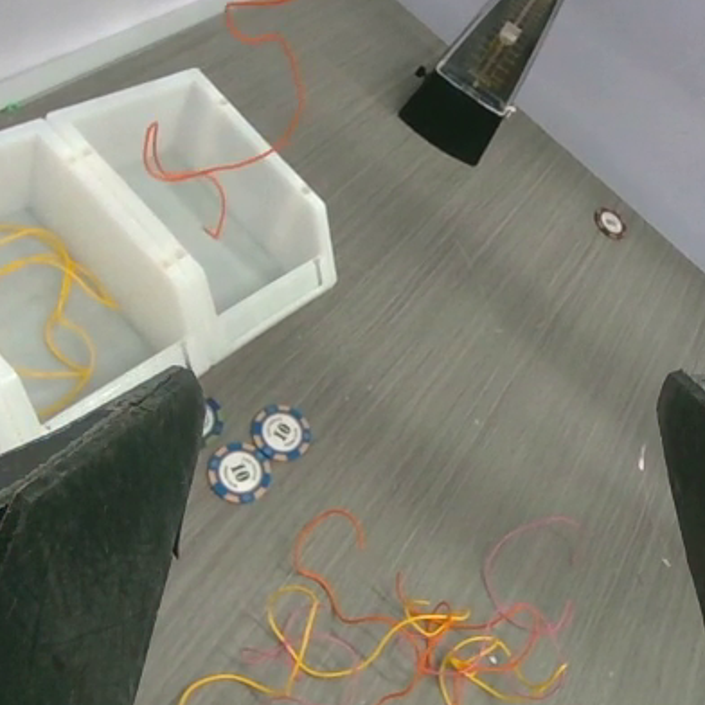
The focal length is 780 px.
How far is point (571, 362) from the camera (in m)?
0.699
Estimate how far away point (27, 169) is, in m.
0.492
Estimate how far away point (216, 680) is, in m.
0.433
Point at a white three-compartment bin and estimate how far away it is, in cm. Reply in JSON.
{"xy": [268, 259], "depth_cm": 59.8}
